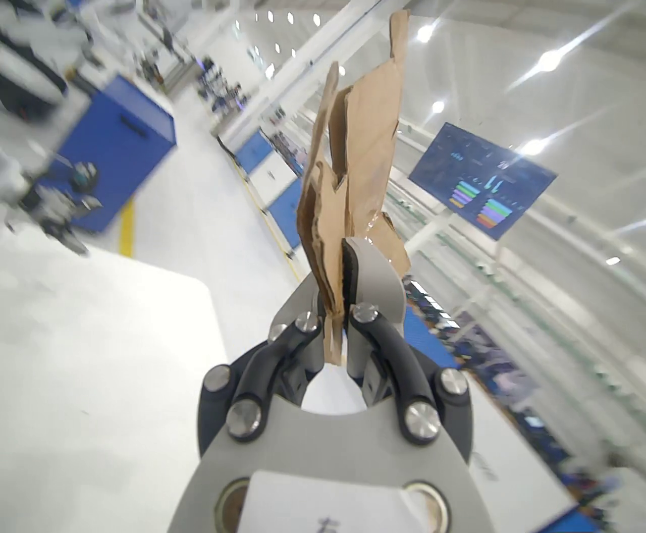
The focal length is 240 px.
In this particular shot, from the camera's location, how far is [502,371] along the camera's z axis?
3233 millimetres

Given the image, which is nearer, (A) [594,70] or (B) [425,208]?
(A) [594,70]

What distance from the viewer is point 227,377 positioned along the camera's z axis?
7.2 cm

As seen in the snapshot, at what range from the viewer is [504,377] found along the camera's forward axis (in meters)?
3.199

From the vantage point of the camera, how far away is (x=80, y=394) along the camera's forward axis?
42.5cm

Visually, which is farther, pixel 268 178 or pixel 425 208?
pixel 268 178

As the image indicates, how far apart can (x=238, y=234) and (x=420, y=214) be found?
9.579 feet

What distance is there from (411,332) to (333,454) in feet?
10.677

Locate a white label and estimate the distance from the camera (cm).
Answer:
[323,497], 4.5 cm

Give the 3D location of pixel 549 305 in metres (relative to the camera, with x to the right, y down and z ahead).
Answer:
(3.000, 0.717, 3.284)

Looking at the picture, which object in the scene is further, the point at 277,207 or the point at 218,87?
the point at 218,87

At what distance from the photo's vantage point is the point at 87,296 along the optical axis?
0.570 m

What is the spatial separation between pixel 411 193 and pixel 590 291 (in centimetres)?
276.4

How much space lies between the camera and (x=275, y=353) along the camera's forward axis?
0.076 metres

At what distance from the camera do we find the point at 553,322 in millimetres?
3200

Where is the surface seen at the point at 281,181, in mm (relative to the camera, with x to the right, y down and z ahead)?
(-951, -1431, 4802)

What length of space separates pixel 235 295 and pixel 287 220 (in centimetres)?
235.8

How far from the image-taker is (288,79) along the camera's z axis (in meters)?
4.100
